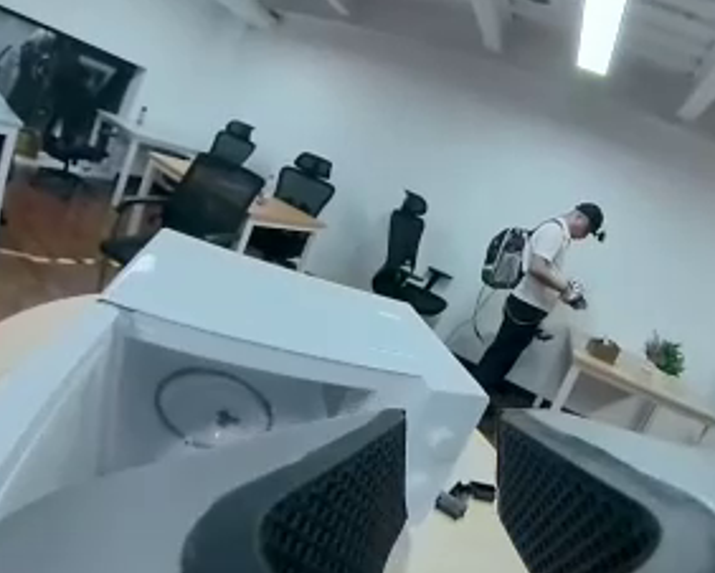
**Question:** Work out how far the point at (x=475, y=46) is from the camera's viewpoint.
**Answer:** 2.86 meters

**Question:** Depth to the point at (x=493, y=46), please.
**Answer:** 2.70 meters

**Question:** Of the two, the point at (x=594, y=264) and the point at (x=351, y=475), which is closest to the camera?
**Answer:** the point at (x=351, y=475)

